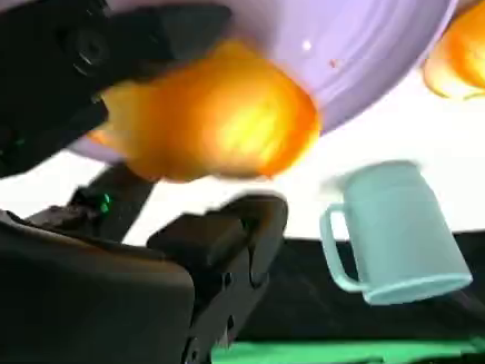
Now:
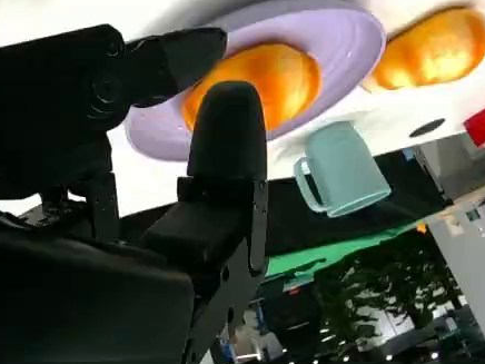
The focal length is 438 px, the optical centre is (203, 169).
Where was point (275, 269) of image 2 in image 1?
[313, 360]
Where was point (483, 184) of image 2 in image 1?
out of view
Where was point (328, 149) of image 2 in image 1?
[377, 197]
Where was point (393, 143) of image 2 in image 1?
out of view
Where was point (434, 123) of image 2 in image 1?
out of view
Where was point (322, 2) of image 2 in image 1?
out of view
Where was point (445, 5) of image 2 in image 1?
out of view
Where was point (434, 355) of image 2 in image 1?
out of view
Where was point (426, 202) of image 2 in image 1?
out of view
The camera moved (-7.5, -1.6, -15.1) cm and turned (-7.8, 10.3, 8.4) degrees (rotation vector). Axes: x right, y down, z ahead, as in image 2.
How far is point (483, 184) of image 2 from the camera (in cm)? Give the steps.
Match in image 1: out of view, so can't triangulate
Depth ≈ 187.3 cm
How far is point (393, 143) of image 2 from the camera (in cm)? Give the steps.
Match in image 1: out of view, so can't triangulate
Depth ≈ 69.7 cm
